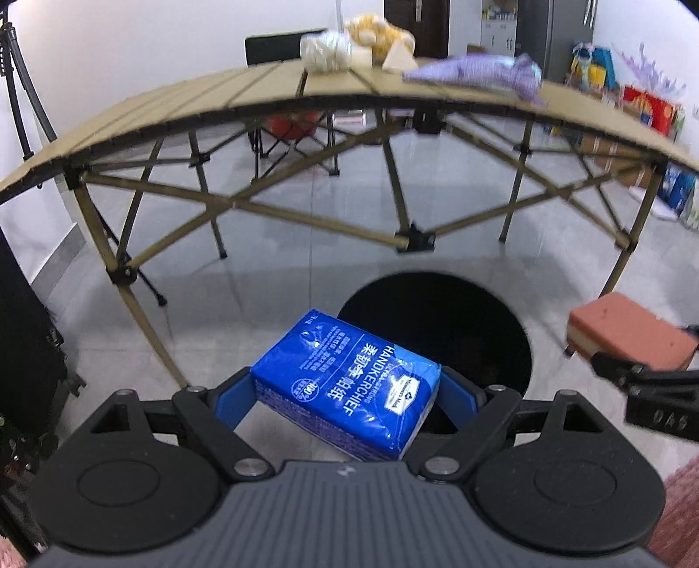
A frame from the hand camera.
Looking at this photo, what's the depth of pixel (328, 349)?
13.6 cm from the camera.
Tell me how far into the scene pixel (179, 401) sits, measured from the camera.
Depth: 8.5 cm.
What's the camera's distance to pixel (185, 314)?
I'd estimate 72.5 cm.
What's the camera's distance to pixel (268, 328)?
Around 69.4 cm.
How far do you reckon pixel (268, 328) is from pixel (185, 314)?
Best guess: 22.5 cm.
